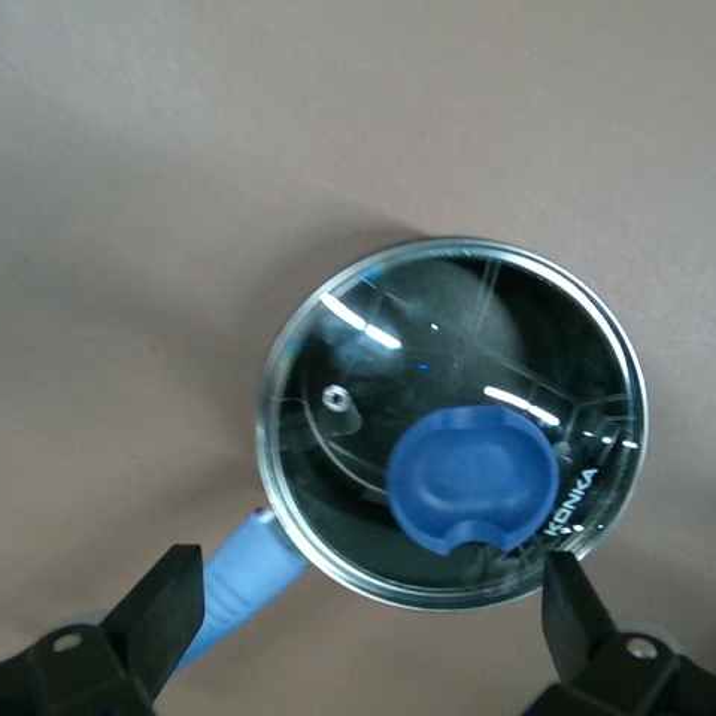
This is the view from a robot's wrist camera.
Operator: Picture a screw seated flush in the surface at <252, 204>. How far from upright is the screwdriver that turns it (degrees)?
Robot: 0
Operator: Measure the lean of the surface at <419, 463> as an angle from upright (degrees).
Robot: 86
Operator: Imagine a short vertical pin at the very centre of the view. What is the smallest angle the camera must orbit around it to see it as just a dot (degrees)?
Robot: 12
